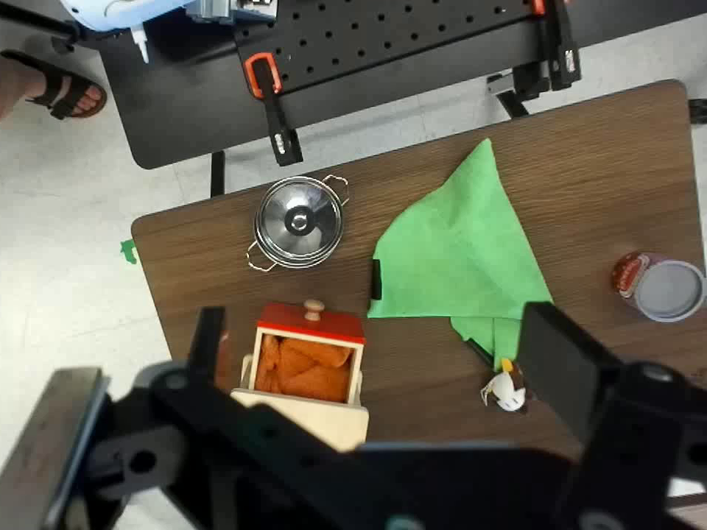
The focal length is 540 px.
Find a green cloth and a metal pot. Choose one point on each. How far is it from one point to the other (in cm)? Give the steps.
Green cloth: pixel (459, 269), depth ≈ 60.1 cm
Metal pot: pixel (299, 216), depth ≈ 61.5 cm
Offset in the image plane ≈ 18.8 cm
Depth offset = 61.5 − 60.1 = 1.4 cm
Total distance = √(offset in the image plane² + depth offset²) = √(18.8² + 1.4²) = 18.9 cm
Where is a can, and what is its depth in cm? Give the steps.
Position in the image: (662, 285)
Edges: (640, 311), (675, 260)
Size in the image = √((675 − 640)² + (311 − 260)²) = 62 px
Real size ≈ 6.1 cm
Distance = focal length × real size / size in the image = 540 × 6.1 / 62 = 53.1 cm
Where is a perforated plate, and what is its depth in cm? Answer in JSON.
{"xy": [331, 37], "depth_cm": 56.3}
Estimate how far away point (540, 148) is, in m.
0.582
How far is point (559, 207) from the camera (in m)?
0.594
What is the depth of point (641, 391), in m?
0.109
